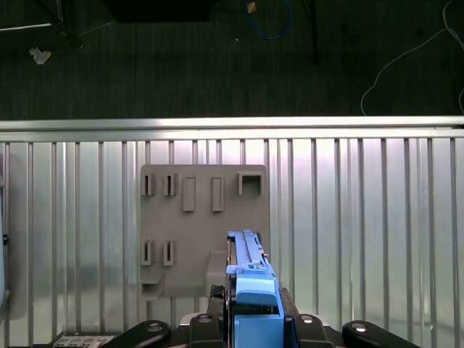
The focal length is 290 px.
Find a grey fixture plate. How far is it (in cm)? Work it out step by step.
Location: (203, 225)
Endpoints: (203, 164), (203, 296)
Size in pixels = 296 − 164 = 132 px
Actual size ≈ 21.6 cm
Depth = focal length × actual size / size in pixels = 290 × 21.6 / 132 = 47.5 cm
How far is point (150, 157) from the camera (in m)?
0.479
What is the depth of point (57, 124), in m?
0.476
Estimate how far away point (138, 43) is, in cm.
129.7
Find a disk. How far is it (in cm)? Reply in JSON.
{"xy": [250, 279], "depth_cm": 12.4}
